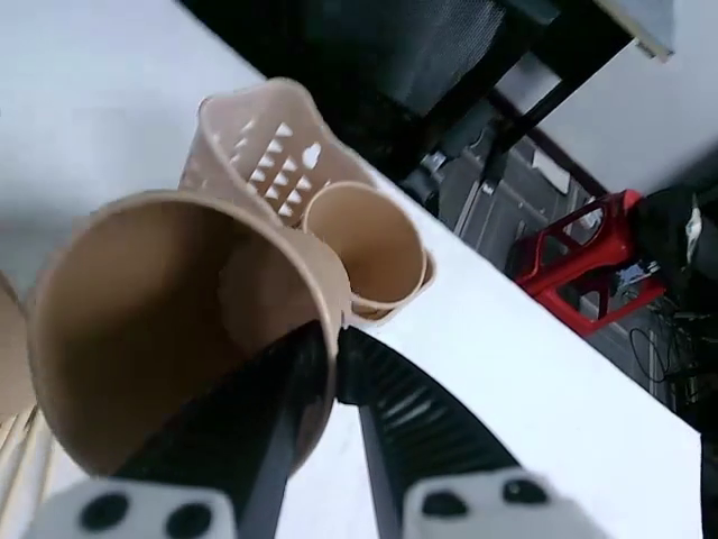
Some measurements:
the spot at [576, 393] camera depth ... 52.4 cm
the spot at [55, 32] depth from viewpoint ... 41.9 cm
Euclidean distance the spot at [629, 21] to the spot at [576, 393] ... 110.5 cm
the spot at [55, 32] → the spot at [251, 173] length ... 23.1 cm
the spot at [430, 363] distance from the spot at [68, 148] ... 33.7 cm
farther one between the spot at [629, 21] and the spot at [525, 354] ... the spot at [629, 21]
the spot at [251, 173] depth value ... 35.3 cm
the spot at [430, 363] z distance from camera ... 45.2 cm
